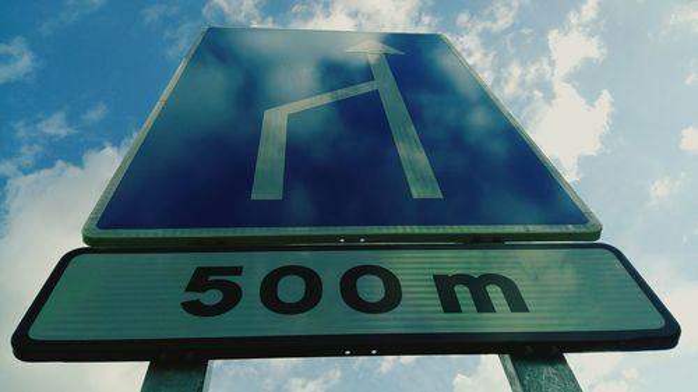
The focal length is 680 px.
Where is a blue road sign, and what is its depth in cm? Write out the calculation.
Position in the image: (331, 149)
Endpoints: (134, 145), (549, 162)
Apparent size = √((549 - 134)² + (162 - 145)²) = 415 px
Physical size ≈ 88.0 cm
Depth = focal length × physical size / apparent size = 680 × 88.0 / 415 = 144.2 cm
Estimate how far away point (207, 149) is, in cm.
142.7
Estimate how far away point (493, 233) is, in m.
1.247
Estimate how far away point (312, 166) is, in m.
1.391
